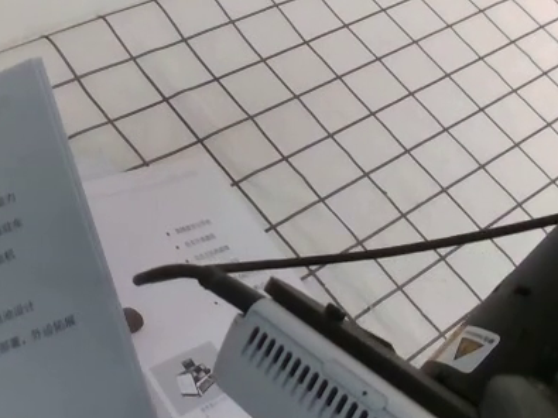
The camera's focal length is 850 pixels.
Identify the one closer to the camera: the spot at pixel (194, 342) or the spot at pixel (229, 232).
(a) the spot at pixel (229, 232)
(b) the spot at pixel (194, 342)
b
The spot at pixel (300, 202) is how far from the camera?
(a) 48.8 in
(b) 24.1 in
b
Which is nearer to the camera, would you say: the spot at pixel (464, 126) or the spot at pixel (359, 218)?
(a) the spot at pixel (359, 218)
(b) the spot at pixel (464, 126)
a
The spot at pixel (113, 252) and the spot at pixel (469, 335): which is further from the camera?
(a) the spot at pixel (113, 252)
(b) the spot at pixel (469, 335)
a
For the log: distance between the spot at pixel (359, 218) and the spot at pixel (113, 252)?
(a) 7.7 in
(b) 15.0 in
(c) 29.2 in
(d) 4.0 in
a
